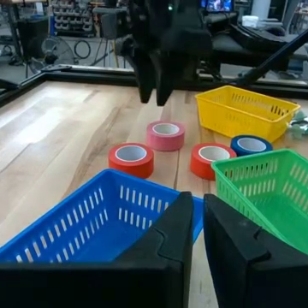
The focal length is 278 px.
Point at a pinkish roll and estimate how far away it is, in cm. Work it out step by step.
Position in the image: (165, 135)
Opposite edges: (146, 135), (184, 135)
Size in pixels = 184 − 146 = 38 px
Actual size ≈ 6.1 cm
Distance = focal length × actual size / size in pixels = 278 × 6.1 / 38 = 44.6 cm
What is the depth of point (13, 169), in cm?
37.8
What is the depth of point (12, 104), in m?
0.585
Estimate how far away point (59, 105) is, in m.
0.592
